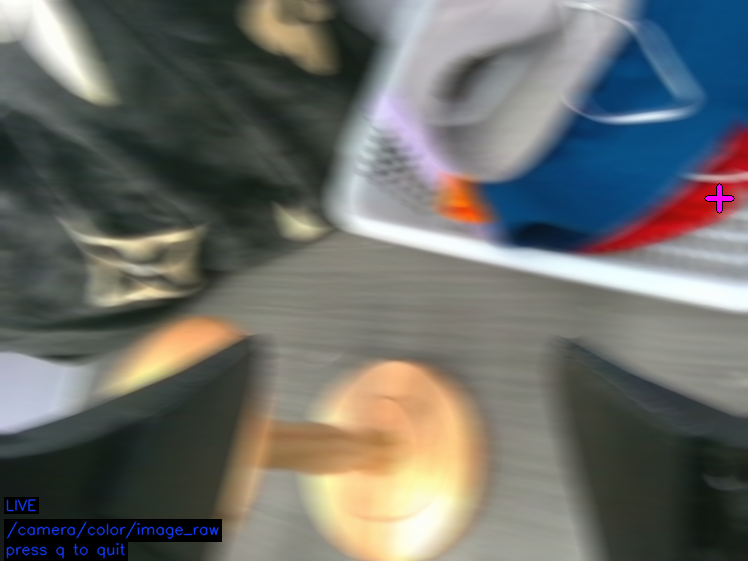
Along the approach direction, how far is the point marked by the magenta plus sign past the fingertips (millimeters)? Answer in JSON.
{"result_mm": 173}
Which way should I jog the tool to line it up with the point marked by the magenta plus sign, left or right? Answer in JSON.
{"result": "right"}
